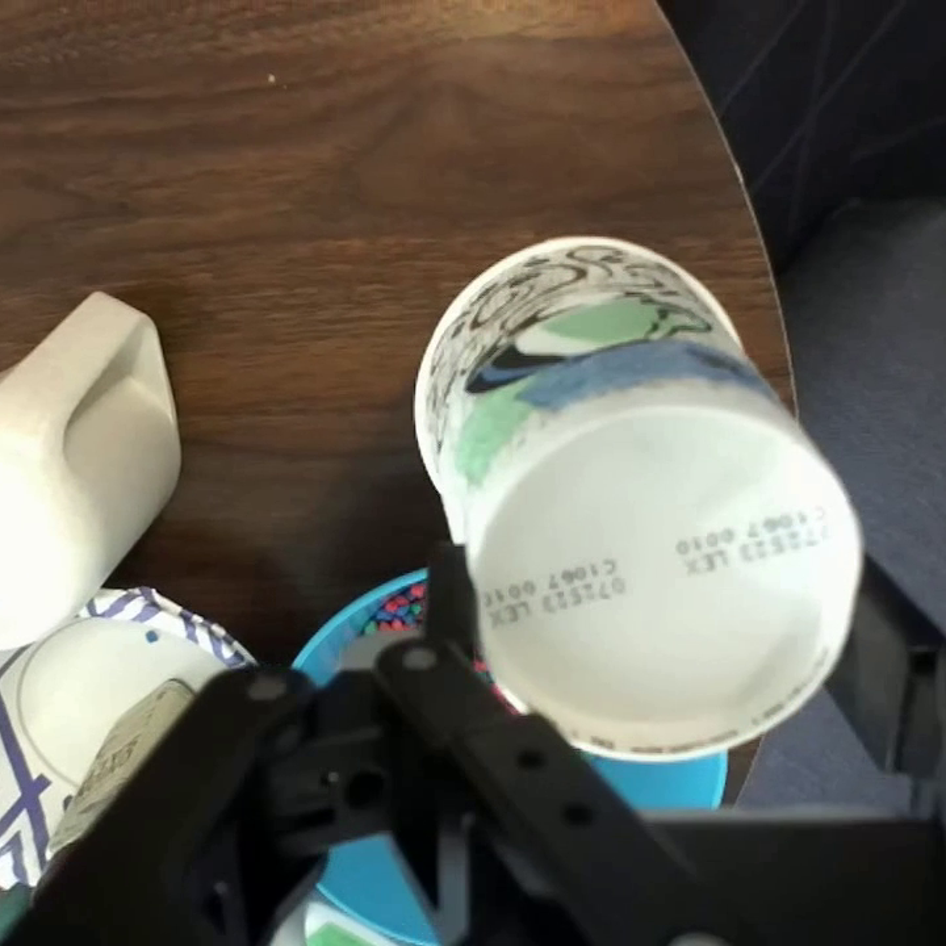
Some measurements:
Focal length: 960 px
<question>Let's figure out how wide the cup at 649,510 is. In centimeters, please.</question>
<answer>5.5 cm</answer>
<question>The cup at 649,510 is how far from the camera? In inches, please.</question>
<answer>6.0 in</answer>
